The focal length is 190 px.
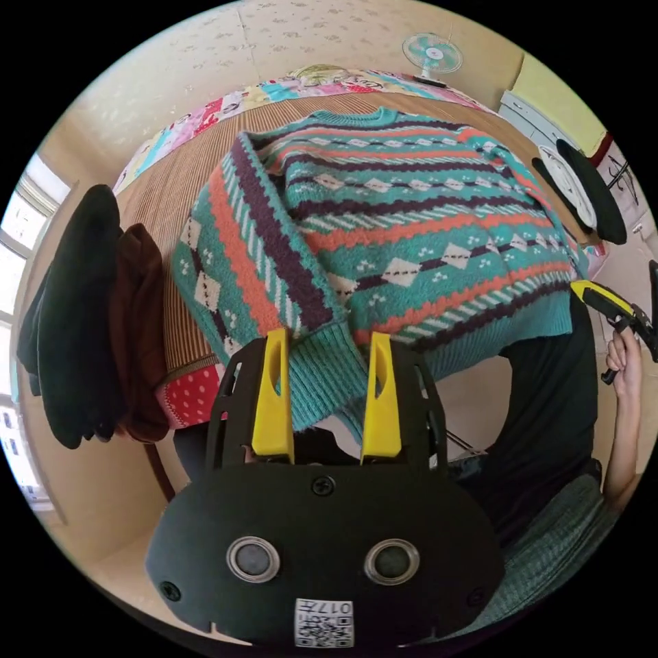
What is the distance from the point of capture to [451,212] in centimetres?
21.8

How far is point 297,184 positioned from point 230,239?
102 mm

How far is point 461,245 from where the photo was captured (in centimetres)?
20.6

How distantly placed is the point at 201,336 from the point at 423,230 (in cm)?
32.9

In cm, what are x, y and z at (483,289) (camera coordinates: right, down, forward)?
(19.4, -5.8, 19.5)

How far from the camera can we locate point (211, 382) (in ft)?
0.75

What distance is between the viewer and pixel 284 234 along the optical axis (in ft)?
0.55

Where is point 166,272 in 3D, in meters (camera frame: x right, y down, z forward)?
(-0.293, -0.112, 0.258)

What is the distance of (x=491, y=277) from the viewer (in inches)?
7.77

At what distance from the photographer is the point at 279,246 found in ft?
0.55

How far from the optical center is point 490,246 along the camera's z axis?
0.662 ft

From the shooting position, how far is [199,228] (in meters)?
0.19

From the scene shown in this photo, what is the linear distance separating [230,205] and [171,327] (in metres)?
0.20

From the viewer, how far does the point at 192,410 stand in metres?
0.23

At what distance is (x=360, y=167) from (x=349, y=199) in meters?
0.11

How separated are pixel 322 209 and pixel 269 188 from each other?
0.218ft

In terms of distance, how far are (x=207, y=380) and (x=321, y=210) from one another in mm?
258

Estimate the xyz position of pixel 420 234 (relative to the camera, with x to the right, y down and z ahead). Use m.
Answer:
(0.115, -0.128, 0.212)
